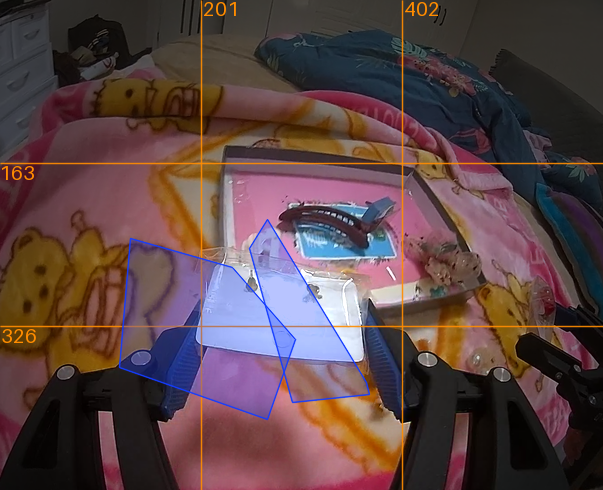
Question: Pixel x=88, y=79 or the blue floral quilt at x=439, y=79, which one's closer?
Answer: the blue floral quilt at x=439, y=79

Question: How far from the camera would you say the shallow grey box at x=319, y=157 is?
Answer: 369 mm

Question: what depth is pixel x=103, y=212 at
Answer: 247 mm

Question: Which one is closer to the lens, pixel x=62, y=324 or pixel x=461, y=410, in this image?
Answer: pixel x=461, y=410

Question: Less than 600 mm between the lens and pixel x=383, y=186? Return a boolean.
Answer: true

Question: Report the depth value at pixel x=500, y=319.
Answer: 298 mm

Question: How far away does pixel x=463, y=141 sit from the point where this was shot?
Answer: 634 mm

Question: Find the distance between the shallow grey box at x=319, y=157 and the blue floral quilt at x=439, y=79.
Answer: 448 mm

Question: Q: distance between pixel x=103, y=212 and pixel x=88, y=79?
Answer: 1406 mm

